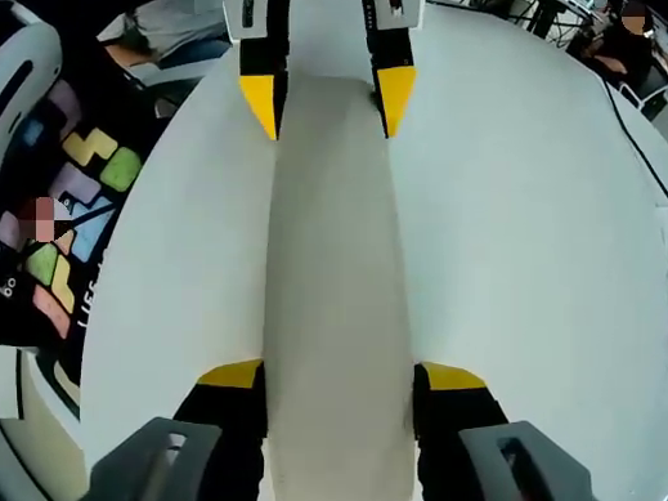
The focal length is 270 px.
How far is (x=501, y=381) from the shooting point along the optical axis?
0.116 meters

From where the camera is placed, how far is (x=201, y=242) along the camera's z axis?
5.63 inches

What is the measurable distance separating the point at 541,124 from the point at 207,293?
30.1 cm

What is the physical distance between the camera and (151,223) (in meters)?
0.148

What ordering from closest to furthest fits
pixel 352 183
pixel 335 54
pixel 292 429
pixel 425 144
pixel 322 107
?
pixel 292 429
pixel 352 183
pixel 322 107
pixel 425 144
pixel 335 54

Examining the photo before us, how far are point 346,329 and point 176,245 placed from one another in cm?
11.4

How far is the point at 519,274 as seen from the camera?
0.135 m

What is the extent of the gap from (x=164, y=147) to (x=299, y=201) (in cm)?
14.2

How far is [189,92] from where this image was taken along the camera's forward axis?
32.2 centimetres

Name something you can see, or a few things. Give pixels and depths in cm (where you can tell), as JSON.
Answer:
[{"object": "white table", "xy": [539, 271], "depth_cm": 13.5}, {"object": "colourful block-pattern cushion", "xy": [70, 224]}]

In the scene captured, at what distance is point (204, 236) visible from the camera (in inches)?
5.68

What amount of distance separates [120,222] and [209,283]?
0.093 meters

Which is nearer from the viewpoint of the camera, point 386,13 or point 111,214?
point 386,13

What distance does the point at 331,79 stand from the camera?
0.149m

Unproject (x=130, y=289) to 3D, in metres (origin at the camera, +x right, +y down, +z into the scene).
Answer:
(-0.127, 0.025, 0.134)

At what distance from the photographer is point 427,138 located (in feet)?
0.546

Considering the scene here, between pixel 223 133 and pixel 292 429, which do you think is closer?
pixel 292 429

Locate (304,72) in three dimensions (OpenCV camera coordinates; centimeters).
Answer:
(-2.6, -14.8, 19.1)
